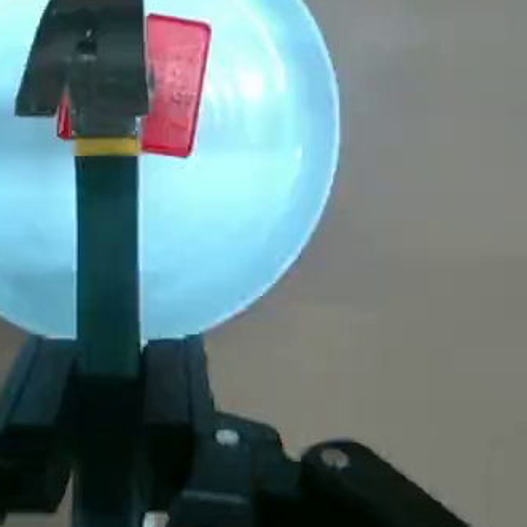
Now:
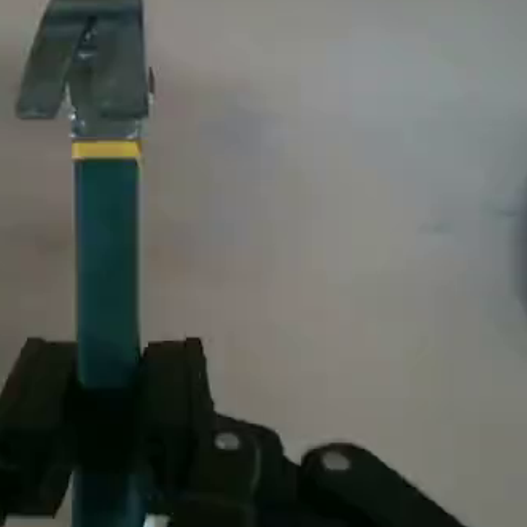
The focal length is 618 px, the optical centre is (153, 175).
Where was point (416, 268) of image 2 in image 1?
out of view
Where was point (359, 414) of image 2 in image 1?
out of view
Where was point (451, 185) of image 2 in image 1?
out of view
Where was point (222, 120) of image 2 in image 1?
out of view
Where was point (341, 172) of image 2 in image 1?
out of view
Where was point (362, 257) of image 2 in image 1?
out of view
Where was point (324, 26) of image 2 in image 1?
out of view
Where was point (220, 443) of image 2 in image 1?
on the gripper
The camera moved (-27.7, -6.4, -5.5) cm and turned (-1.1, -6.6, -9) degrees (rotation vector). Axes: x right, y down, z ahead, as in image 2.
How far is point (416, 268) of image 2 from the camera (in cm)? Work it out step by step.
In image 1: out of view, so can't triangulate
Depth by eye ≈ 34.2 cm
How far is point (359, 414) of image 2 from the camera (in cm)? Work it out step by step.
In image 1: out of view, so can't triangulate
Depth by eye ≈ 35.5 cm
